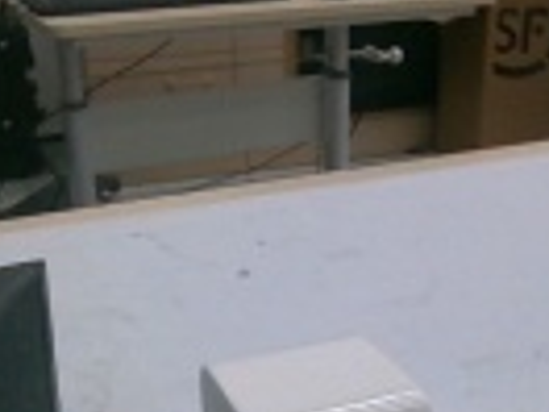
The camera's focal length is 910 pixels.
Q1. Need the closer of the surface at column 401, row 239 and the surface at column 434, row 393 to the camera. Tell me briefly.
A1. The surface at column 434, row 393 is nearer.

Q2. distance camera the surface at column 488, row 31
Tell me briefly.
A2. Maybe 255.5 cm.

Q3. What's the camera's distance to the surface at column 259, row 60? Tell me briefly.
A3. 247.7 cm, roughly.

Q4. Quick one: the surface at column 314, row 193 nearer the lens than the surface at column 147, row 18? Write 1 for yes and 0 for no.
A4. 1

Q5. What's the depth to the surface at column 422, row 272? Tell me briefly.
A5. Maybe 37.3 cm.

